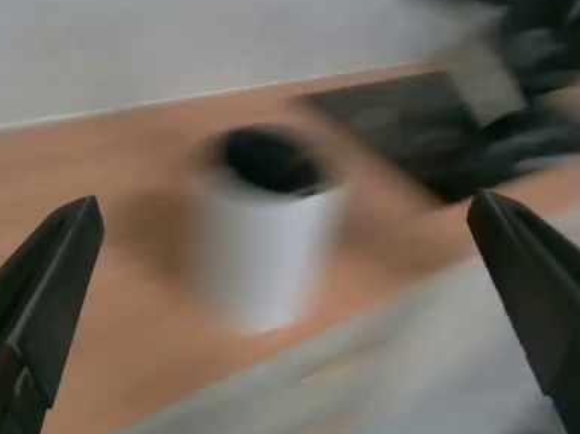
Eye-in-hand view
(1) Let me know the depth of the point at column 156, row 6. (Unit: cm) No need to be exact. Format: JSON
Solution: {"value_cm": 60}
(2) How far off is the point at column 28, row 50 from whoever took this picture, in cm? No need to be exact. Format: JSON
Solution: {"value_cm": 54}
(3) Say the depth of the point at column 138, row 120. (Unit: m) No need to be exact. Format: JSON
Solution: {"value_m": 0.63}
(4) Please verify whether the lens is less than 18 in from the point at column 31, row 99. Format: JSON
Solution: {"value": false}
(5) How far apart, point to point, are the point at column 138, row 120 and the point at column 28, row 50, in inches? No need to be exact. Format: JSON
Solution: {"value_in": 6}
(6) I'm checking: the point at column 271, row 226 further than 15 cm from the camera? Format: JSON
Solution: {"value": true}
